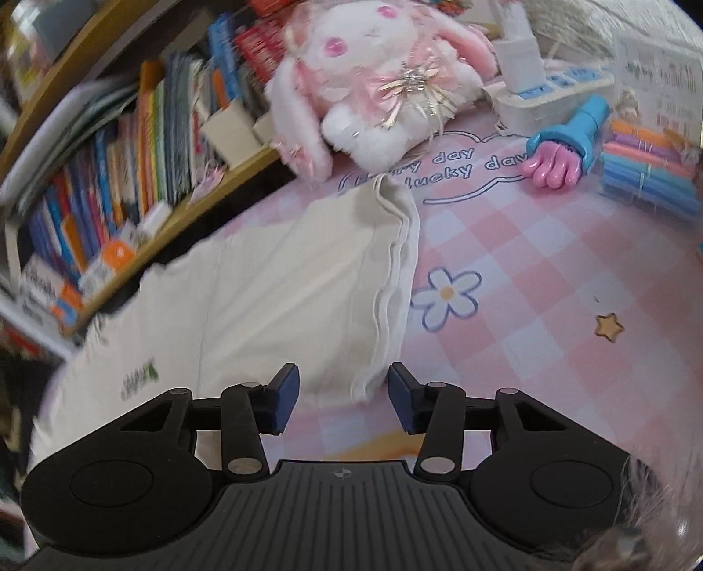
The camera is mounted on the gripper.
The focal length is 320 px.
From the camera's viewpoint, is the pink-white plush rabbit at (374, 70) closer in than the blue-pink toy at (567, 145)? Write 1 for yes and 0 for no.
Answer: 0
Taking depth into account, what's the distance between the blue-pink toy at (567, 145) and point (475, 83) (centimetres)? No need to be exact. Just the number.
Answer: 12
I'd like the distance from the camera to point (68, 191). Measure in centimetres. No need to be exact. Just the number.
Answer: 38
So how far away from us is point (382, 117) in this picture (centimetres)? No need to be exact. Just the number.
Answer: 24
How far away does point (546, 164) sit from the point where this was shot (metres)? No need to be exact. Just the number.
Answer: 0.18
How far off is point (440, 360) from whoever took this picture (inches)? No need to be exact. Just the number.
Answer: 6
